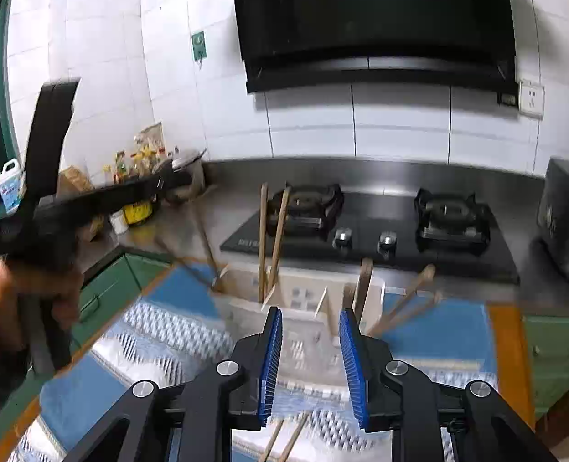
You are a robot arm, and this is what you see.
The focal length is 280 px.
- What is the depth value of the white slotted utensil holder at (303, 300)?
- about 13.3 inches
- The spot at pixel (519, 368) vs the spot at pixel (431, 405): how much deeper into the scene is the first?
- about 8.3 inches
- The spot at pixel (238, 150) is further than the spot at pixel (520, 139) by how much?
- about 19.8 inches
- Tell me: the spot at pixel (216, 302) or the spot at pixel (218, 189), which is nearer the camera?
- the spot at pixel (216, 302)
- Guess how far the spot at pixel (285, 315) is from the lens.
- about 10.6 inches
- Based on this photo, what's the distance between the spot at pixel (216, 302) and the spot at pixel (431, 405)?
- about 11.4 inches
